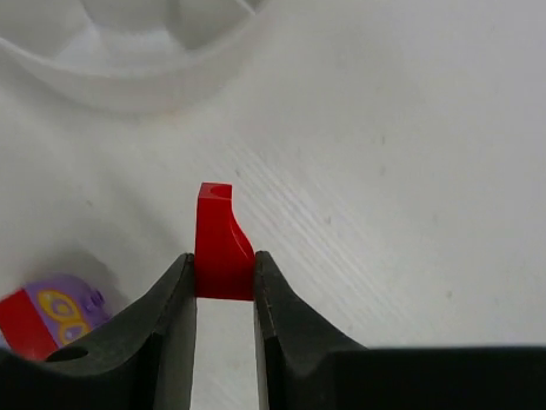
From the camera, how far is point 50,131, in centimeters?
about 25.0cm
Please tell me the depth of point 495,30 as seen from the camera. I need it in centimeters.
about 29.8cm
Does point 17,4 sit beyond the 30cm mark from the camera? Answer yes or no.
no
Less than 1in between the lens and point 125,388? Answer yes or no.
no
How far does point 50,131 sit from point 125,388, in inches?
about 8.8in
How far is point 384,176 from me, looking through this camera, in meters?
about 0.282m
